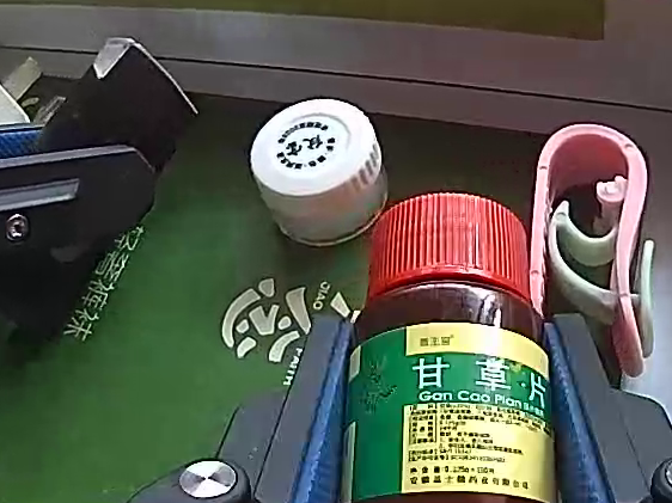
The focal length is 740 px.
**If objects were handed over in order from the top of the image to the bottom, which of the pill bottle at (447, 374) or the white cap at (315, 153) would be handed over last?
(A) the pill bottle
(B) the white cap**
(A)

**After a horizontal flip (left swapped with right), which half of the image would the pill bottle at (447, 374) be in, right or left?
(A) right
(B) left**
(B)

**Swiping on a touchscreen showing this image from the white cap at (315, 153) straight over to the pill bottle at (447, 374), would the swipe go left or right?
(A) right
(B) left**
(A)

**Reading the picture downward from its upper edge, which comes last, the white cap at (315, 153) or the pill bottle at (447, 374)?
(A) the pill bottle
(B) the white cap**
(A)

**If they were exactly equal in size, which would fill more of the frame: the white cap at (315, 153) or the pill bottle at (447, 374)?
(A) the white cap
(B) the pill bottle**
(B)

